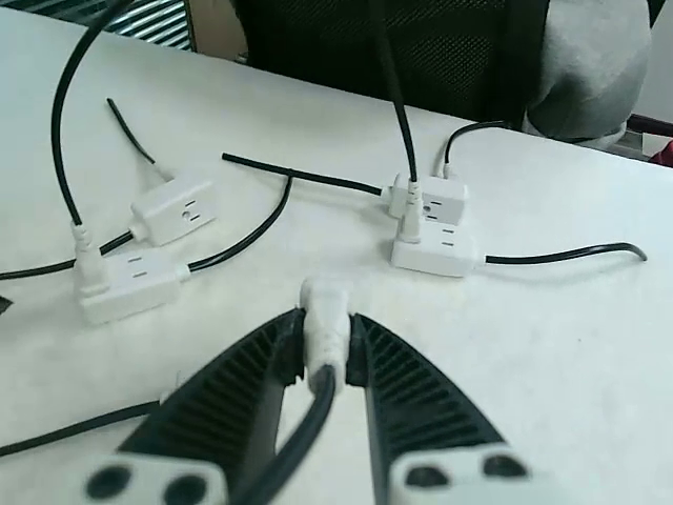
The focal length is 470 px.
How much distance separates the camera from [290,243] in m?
0.297

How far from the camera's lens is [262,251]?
0.948 ft

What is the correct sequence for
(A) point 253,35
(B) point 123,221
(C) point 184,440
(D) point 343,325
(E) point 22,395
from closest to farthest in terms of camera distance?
1. (C) point 184,440
2. (D) point 343,325
3. (E) point 22,395
4. (B) point 123,221
5. (A) point 253,35

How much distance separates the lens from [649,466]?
0.712 feet

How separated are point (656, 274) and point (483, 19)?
0.859ft

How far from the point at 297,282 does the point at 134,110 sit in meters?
0.227

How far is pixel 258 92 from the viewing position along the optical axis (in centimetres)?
43.2

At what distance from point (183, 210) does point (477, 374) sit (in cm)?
19.1

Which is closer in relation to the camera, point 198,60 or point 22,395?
point 22,395

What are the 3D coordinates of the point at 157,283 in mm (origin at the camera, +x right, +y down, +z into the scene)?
(-99, 16, 247)

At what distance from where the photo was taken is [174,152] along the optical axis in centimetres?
35.5

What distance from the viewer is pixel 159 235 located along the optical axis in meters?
0.279

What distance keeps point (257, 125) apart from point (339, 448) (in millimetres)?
274

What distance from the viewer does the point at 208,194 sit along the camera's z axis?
29.3cm

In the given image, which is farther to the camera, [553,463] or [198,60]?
[198,60]

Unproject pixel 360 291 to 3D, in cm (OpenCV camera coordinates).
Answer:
(0.7, 2.3, 27.4)

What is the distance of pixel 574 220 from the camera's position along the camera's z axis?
0.341 m
